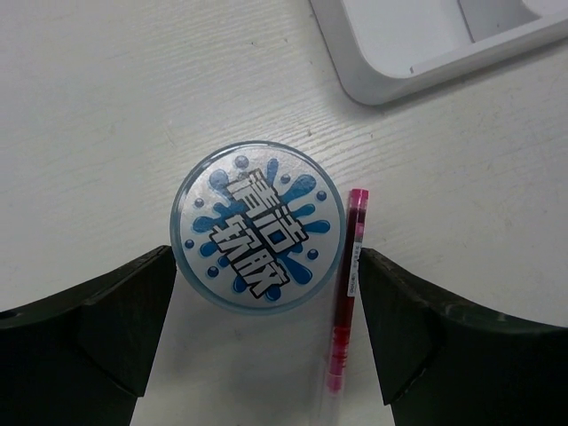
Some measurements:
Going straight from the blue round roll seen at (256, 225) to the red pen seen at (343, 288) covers 0.084 m.
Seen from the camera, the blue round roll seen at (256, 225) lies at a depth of 0.129 m.
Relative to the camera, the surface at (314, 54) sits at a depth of 0.196 m.
